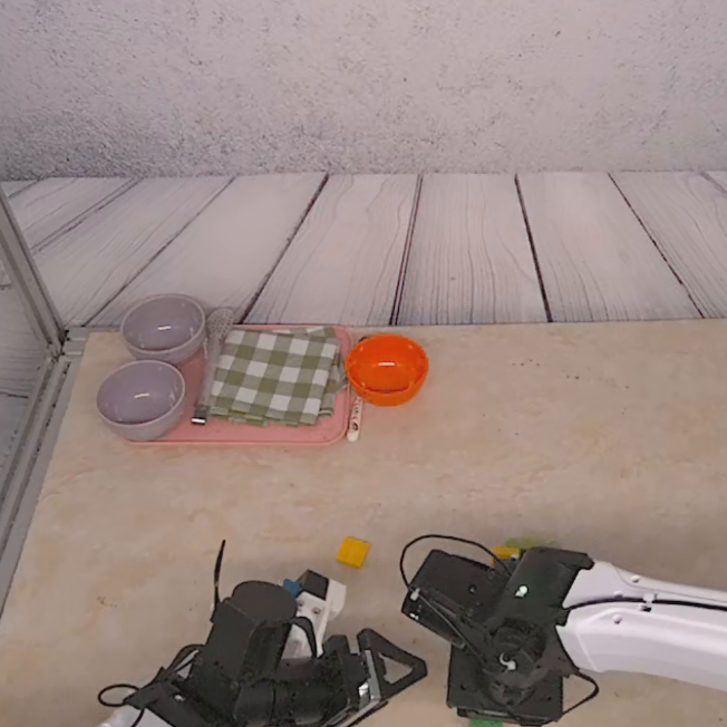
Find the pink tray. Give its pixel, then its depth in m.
(199, 427), 1.116 m
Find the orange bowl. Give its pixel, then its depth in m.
(385, 371), 1.132 m
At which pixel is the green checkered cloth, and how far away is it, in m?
(291, 376), 1.166 m
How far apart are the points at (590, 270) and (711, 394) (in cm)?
24.1
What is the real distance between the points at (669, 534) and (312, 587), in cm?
46.0
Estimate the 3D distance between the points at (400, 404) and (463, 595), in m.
0.482
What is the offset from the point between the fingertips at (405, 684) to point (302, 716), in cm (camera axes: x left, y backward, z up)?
8.9, 9.0, 0.3
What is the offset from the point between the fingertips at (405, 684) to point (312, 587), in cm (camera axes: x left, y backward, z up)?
9.1, -0.2, 9.4
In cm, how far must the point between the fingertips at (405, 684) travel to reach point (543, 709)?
15.1
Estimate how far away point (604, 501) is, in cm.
105.0
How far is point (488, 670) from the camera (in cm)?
69.6
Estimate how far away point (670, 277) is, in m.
1.212
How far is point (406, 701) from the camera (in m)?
0.888
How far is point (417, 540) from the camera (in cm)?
71.9
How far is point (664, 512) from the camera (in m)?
1.038
